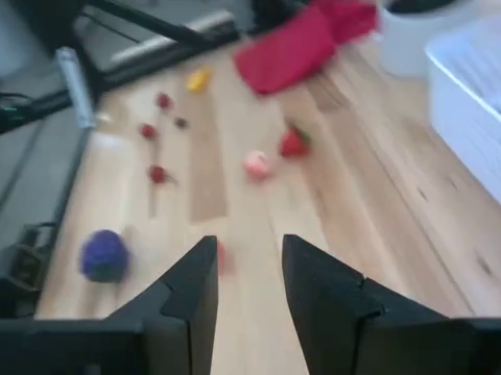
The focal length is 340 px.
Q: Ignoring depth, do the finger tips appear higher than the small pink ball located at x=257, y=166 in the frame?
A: no
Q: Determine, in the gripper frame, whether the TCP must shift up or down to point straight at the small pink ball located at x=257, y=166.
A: down
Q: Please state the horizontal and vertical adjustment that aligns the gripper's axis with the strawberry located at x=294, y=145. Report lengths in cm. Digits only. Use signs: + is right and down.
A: [7.5, 3.2]
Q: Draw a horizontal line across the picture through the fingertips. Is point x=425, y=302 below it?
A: yes
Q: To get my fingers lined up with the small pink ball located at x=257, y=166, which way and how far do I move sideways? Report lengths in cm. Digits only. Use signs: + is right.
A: 3.2
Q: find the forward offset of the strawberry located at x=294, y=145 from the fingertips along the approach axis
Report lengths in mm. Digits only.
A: 278
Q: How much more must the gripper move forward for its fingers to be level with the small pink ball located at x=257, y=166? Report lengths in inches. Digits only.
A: 10.4
